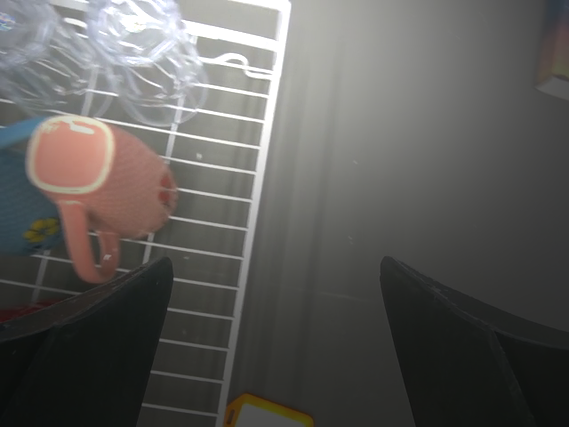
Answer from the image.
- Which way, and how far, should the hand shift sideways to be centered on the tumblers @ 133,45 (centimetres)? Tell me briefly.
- For the tumblers @ 133,45: 10.5 centimeters left.
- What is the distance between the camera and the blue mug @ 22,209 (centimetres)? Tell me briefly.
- Depth: 24.2 centimeters.
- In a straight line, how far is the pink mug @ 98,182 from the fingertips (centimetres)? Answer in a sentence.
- The fingertips are 13.1 centimeters from the pink mug @ 98,182.
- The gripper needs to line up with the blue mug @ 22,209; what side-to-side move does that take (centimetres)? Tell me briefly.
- Something like 18.0 centimeters left.
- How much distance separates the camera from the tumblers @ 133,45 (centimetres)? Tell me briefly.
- 25.0 centimeters from the camera.
